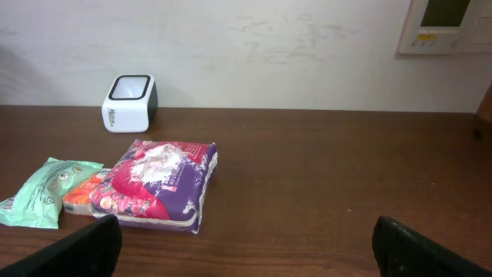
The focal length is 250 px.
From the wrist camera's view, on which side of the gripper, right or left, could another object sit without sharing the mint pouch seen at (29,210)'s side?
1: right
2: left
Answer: 1
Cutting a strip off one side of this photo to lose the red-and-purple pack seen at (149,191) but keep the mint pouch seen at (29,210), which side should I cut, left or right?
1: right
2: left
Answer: 1
